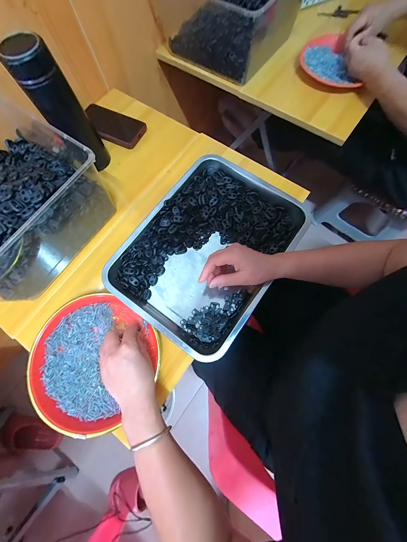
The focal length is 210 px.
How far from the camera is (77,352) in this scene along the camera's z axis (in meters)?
0.373

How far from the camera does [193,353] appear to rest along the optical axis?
337 mm

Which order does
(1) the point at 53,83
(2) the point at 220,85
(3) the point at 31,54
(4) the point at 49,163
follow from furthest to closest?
1. (2) the point at 220,85
2. (4) the point at 49,163
3. (1) the point at 53,83
4. (3) the point at 31,54

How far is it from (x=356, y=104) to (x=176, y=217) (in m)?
0.768

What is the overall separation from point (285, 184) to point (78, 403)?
62.6 centimetres

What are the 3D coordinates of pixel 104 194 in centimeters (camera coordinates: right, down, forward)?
(-20.1, -15.6, 41.8)

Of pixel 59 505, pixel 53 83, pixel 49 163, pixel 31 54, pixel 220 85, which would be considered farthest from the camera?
pixel 59 505

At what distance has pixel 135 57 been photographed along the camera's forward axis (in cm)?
67.0

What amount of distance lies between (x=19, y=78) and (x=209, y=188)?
0.356 metres

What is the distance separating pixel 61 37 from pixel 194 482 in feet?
3.124

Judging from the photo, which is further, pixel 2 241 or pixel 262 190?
pixel 262 190

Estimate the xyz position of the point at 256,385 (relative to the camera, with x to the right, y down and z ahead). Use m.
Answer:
(0.118, 0.255, 0.455)

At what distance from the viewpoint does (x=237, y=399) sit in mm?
429

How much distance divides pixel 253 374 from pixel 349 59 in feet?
3.743

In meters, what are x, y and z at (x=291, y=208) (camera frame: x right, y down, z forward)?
(0.183, -0.130, 0.429)

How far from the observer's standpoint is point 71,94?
1.283 feet

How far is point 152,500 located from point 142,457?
0.043 m

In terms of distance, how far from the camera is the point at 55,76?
359 millimetres

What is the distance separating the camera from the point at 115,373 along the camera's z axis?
292mm

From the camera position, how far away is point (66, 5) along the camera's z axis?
46.9 cm

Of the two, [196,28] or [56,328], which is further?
[196,28]

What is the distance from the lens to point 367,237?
989 millimetres

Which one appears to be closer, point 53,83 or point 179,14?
point 53,83
